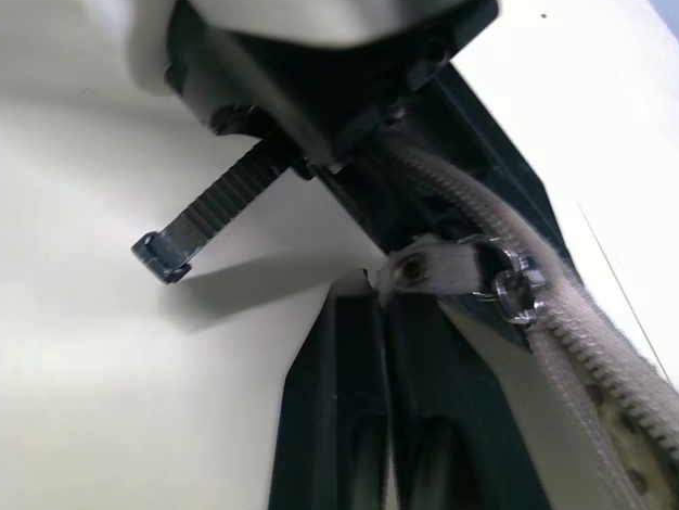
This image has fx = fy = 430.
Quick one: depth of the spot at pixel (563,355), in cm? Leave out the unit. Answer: 7.3
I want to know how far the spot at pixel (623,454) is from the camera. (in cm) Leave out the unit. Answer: 6.8
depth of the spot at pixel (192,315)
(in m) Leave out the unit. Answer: 0.116
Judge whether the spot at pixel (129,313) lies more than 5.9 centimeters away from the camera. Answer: yes
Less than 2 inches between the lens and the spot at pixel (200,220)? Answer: no
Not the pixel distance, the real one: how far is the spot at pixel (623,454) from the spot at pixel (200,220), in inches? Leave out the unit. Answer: 3.7
